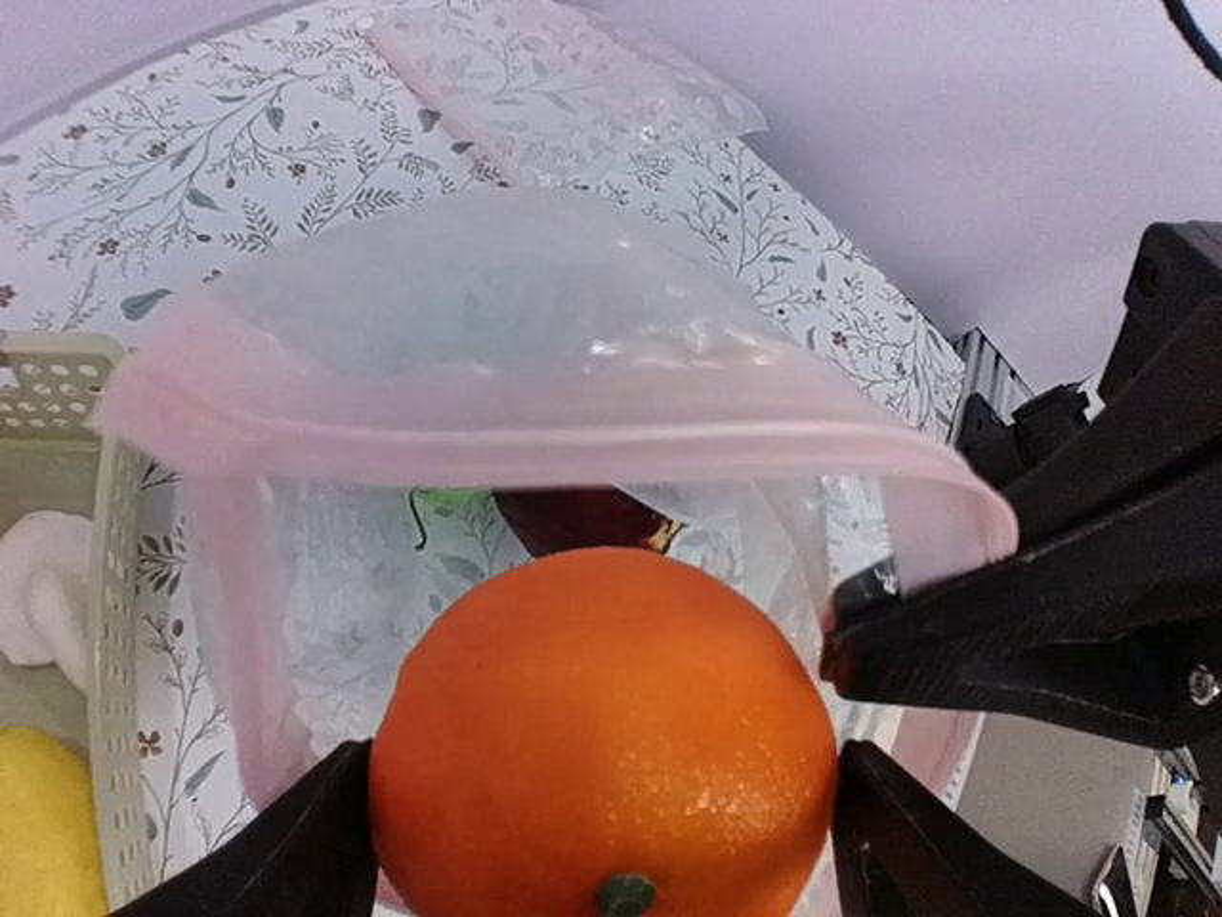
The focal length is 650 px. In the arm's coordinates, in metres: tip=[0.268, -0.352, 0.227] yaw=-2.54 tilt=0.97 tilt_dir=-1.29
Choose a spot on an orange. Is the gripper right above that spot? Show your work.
Orange: pixel (602, 736)
Where the gripper would land: (607, 779)
Gap right in the picture: about -0.013 m
Gap up in the picture: about 0.007 m
Picture right, in the arm's axes = (cos(yaw), sin(yaw)) = (cos(-2.54), sin(-2.54)) = (-0.824, -0.566)
Picture up, in the arm's axes = (-sin(yaw), cos(yaw)) = (0.566, -0.824)
Move = gap right * picture right + gap up * picture up = -0.013 * (-0.824, -0.566) + 0.007 * (0.566, -0.824) = (0.015, 0.002) m
New position = tip + move = (0.268, -0.352) + (0.015, 0.002) = (0.283, -0.350) m
Length of the move = sqrt(0.015^2 + 0.002^2) = 0.015 m
Lined up (within 0.02 m)? 0.015 < 0.02, so yes
